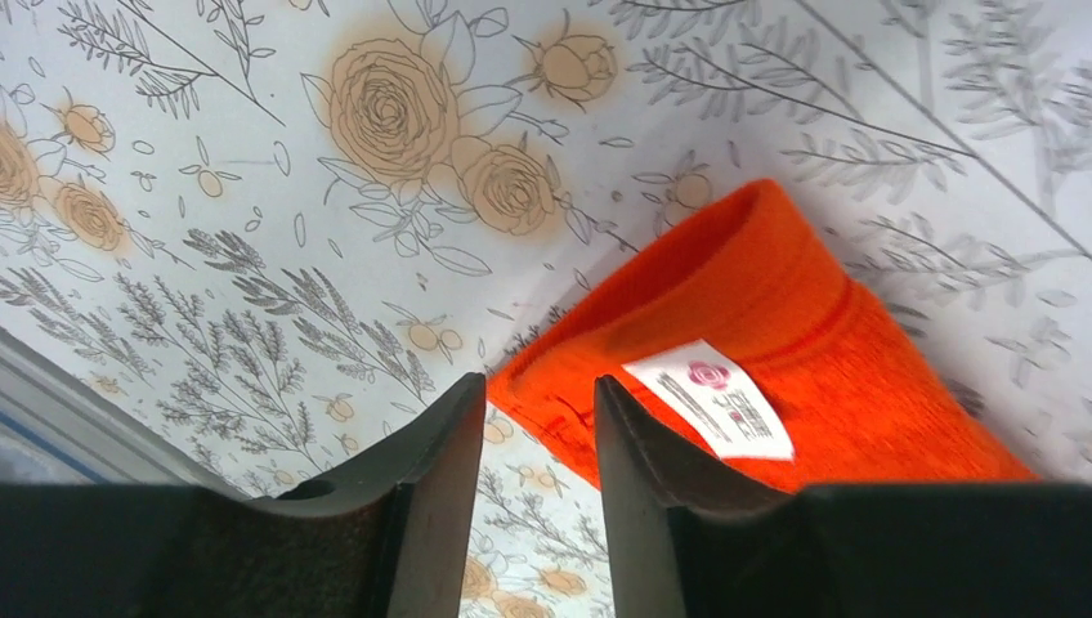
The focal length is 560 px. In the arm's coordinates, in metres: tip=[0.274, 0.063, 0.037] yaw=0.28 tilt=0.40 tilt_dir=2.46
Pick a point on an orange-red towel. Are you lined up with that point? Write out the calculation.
Orange-red towel: at (737, 283)
Where the gripper would land: (560, 333)
Offset right in the picture ≈ 0.046 m
Offset up in the picture ≈ 0.031 m
Picture right, in the arm's axes = (cos(yaw), sin(yaw)) = (cos(0.28), sin(0.28)) = (0.961, 0.276)
Picture up, in the arm's axes = (-sin(yaw), cos(yaw)) = (-0.276, 0.961)
Move = offset right × picture right + offset up × picture up = 0.046 × (0.961, 0.276) + 0.031 × (-0.276, 0.961) = (0.036, 0.042) m
New position = tip + move = (0.274, 0.063) + (0.036, 0.042) = (0.310, 0.105) m
Distance to move = √(0.036² + 0.042²) = 0.055 m
Lined up (within 0.02 m)? 0.055 ≥ 0.02, so no
